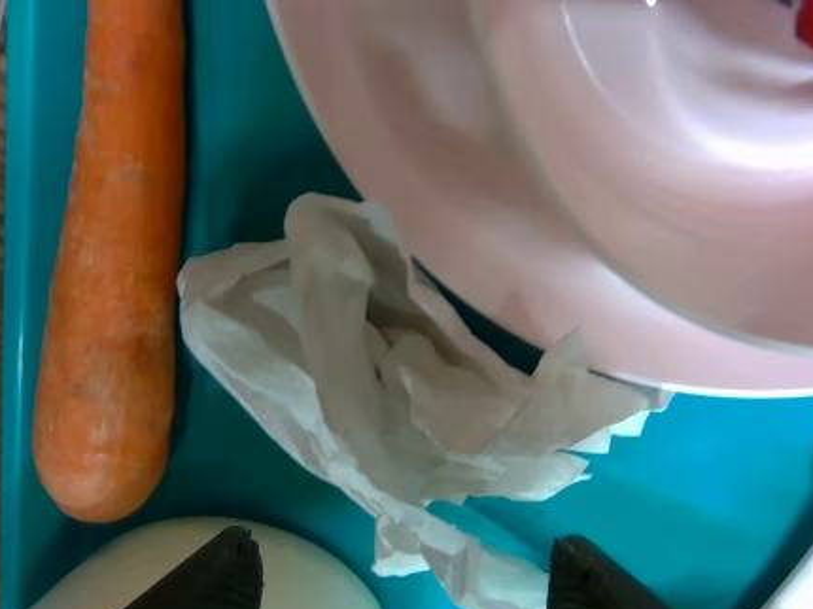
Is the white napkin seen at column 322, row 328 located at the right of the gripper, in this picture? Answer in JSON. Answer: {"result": false}
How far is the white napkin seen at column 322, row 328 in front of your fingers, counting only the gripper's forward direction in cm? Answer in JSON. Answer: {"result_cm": 2.2}
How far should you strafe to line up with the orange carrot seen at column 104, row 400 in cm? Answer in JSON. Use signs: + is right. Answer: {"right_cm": -6.1}
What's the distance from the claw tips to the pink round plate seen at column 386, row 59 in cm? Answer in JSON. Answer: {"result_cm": 8.3}
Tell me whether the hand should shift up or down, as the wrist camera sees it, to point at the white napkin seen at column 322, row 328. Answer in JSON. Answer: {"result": "up"}
